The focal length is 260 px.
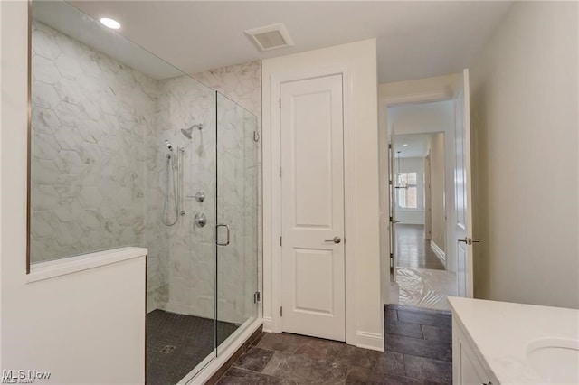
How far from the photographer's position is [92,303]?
44.7 inches

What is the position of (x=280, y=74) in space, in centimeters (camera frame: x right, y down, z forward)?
(-9, -112, 251)

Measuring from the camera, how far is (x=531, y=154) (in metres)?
1.60

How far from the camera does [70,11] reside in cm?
140

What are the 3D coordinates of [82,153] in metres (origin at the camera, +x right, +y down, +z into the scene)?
(-1.31, -0.25, 1.67)

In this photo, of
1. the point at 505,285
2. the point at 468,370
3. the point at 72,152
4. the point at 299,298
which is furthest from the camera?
the point at 299,298

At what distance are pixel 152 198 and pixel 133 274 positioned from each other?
1.07 metres

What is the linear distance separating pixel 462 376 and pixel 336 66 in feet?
7.37

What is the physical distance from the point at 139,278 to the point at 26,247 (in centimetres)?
53

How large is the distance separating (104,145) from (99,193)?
13.0 inches

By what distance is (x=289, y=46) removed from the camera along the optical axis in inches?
91.2

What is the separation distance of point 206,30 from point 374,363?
2.88 metres

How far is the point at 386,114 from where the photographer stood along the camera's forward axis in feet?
10.5

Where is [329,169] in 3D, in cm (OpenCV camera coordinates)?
(36, -21, 236)

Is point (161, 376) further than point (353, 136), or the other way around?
point (353, 136)

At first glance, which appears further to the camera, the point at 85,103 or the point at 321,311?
the point at 321,311

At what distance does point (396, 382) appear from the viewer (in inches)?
70.4

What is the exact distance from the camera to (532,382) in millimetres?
663

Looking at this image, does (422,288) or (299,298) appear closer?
(299,298)

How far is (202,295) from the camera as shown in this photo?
235cm

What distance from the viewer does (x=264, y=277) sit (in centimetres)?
255

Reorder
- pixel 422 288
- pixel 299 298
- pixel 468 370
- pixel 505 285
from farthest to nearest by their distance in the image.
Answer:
pixel 422 288 > pixel 299 298 > pixel 505 285 > pixel 468 370

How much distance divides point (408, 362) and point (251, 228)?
5.55 feet
